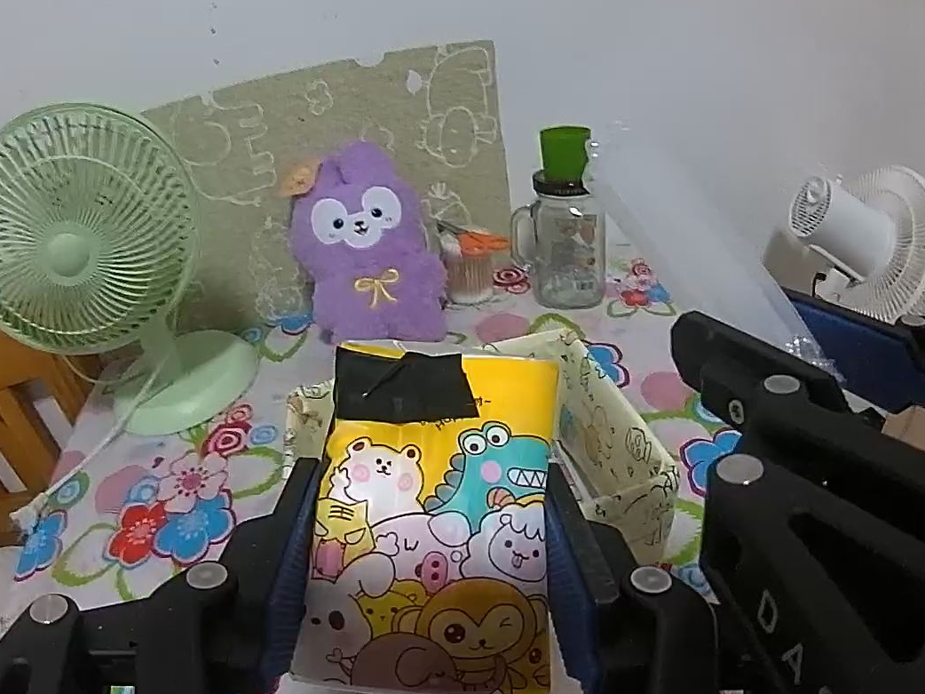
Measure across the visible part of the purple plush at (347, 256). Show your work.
Real span ≈ 12.7 cm
Opposite edges: (305, 270), (424, 231)
Span in the image = √((424 − 305)² + (270 − 231)²) = 125 px
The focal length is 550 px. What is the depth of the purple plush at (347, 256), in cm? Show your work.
Depth = focal length × real span ÷ span in the image = 550 × 12.7 ÷ 125 = 55.9 cm
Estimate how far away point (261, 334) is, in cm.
63.2
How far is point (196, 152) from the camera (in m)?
0.549
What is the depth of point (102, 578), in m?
0.339
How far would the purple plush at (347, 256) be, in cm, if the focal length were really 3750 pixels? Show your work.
Depth = focal length × real span ÷ span in the image = 3750 × 12.7 ÷ 125 = 381.0 cm
